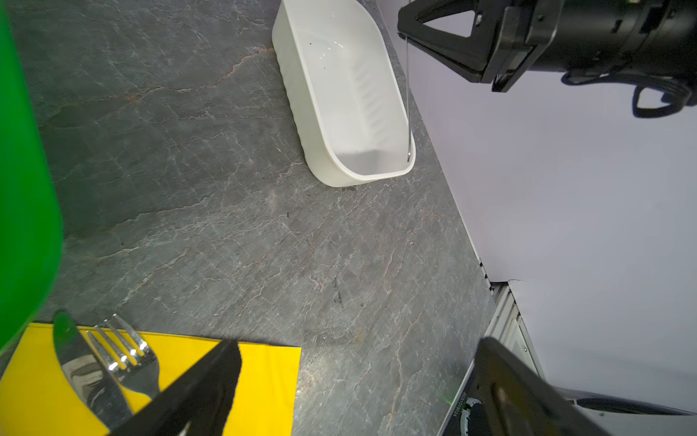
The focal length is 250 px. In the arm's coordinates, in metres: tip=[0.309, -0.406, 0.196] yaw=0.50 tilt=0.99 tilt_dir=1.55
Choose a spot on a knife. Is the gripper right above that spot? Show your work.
Knife: at (98, 389)
Where the gripper would land: (233, 329)
Error right in the image: about -0.082 m
Error up in the image: about -0.031 m
Image right, in the arm's axes = (cos(yaw), sin(yaw)) = (cos(0.50), sin(0.50)) = (0.878, 0.479)
Image up, in the arm's axes = (-sin(yaw), cos(yaw)) = (-0.479, 0.878)
Move = error right * image right + error up * image up = -0.082 * (0.878, 0.479) + (-0.031) * (-0.479, 0.878) = (-0.057, -0.066) m
Target = tip + move = (0.309, -0.406) + (-0.057, -0.066) = (0.252, -0.472) m
Distance to move = sqrt((-0.057)^2 + (-0.066)^2) = 0.087 m
Lined up (within 0.02 m)? 0.087 >= 0.02, so no
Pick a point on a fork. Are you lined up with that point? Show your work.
Fork: at (139, 377)
Where the gripper would land: (233, 329)
Error right in the image: about -0.061 m
Error up in the image: about -0.028 m
Image right, in the arm's axes = (cos(yaw), sin(yaw)) = (cos(0.50), sin(0.50)) = (0.878, 0.479)
Image up, in the arm's axes = (-sin(yaw), cos(yaw)) = (-0.479, 0.878)
Move = error right * image right + error up * image up = -0.061 * (0.878, 0.479) + (-0.028) * (-0.479, 0.878) = (-0.040, -0.054) m
Target = tip + move = (0.309, -0.406) + (-0.040, -0.054) = (0.269, -0.460) m
Distance to move = sqrt((-0.040)^2 + (-0.054)^2) = 0.067 m
Lined up (within 0.02 m)? 0.067 >= 0.02, so no
